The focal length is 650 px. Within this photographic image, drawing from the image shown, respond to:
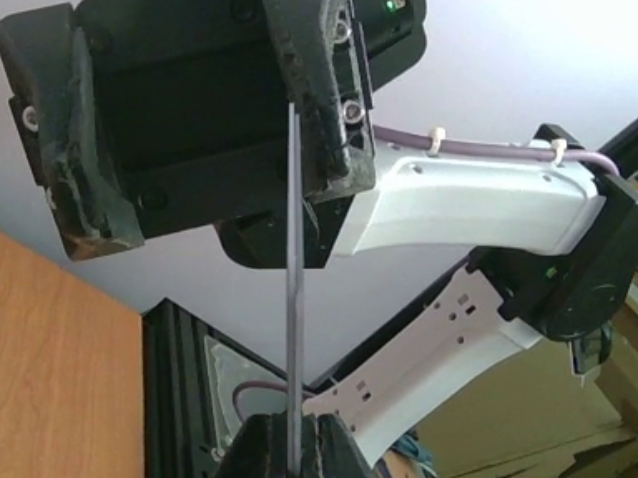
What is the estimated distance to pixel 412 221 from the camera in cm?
34.9

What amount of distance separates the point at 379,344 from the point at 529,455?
2496mm

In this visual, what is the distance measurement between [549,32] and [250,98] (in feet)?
2.140

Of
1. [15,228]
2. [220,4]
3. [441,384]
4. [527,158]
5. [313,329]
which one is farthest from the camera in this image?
[313,329]

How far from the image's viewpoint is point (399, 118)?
752mm

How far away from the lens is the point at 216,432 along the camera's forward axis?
0.708m

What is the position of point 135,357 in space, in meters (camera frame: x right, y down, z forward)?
(-0.196, 0.127, 0.688)

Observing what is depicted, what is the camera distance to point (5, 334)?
0.559 meters

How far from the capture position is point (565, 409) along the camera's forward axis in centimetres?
314.1

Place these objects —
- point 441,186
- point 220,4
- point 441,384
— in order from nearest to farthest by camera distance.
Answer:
point 220,4, point 441,186, point 441,384

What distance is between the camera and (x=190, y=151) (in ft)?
0.606

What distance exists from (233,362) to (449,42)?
0.466 metres

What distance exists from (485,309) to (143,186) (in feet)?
1.102

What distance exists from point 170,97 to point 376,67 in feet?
0.420

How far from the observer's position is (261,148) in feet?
0.605

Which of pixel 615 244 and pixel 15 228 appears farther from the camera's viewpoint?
pixel 15 228

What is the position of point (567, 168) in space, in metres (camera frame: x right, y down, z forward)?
(0.150, -0.043, 0.401)

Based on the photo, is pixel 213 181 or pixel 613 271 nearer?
pixel 213 181

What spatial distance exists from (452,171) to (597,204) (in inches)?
4.28

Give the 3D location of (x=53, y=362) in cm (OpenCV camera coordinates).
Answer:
(-24.2, 11.3, 58.2)

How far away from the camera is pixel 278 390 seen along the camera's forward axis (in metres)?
0.881

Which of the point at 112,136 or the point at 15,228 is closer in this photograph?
the point at 112,136

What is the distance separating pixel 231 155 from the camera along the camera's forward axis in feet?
0.599
